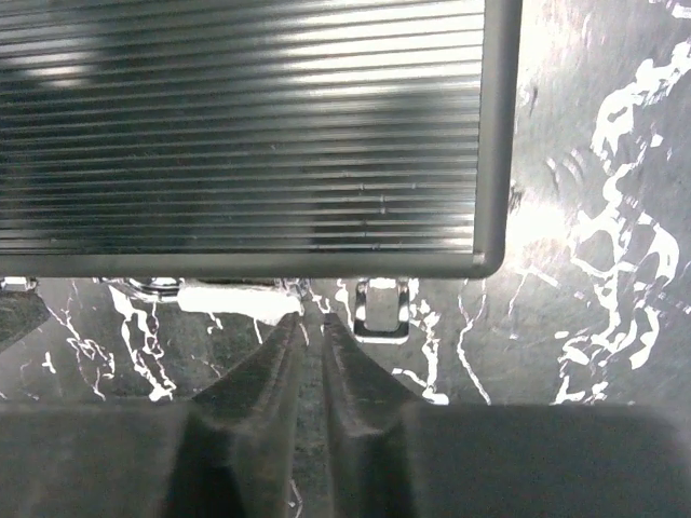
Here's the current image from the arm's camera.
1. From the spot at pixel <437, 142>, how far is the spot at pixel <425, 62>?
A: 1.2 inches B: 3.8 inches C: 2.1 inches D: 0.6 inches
A: 1.2 inches
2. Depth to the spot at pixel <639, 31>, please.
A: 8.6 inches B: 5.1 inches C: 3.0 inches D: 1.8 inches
A: 8.6 inches
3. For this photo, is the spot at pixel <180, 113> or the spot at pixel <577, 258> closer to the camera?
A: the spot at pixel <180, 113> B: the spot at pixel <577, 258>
A: the spot at pixel <180, 113>
